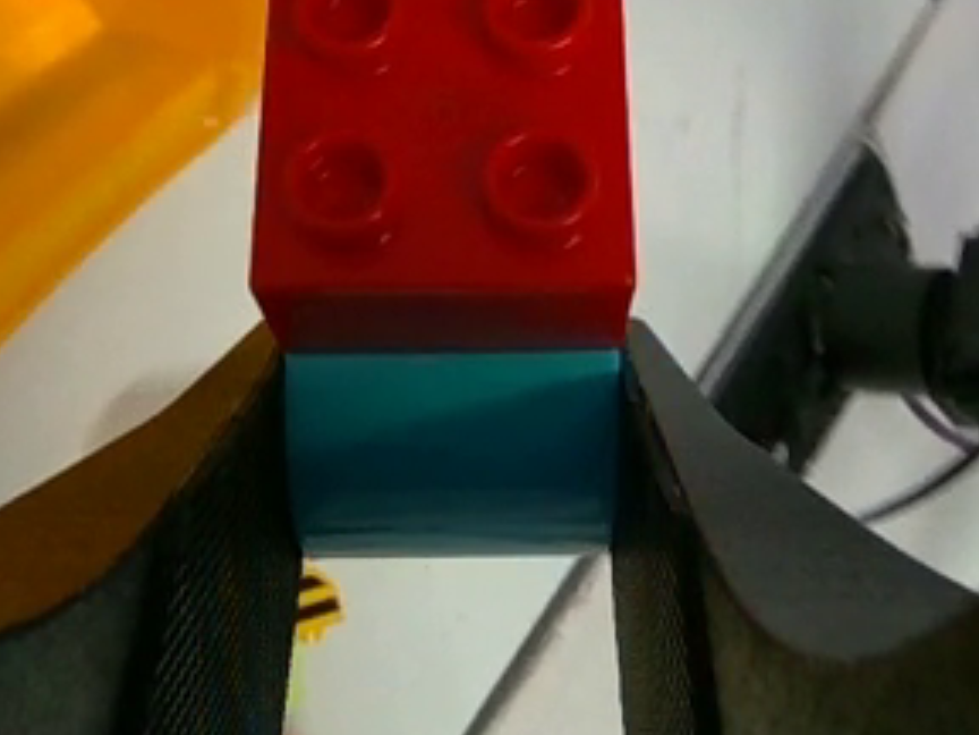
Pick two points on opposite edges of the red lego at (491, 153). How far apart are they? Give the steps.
True span: about 3.0 cm
Edges: (260, 153), (627, 153)
Span in pixels = 627 - 260 = 367 px
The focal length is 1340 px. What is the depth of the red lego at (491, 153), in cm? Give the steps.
Distance from the camera = focal length * true span / span in pixels = 1340 * 3.0 / 367 = 11.0 cm
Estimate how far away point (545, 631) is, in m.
0.493
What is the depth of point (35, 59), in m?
0.334
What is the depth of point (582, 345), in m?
0.118
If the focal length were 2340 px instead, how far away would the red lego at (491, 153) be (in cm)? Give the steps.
Distance from the camera = focal length * true span / span in pixels = 2340 * 3.0 / 367 = 19.1 cm
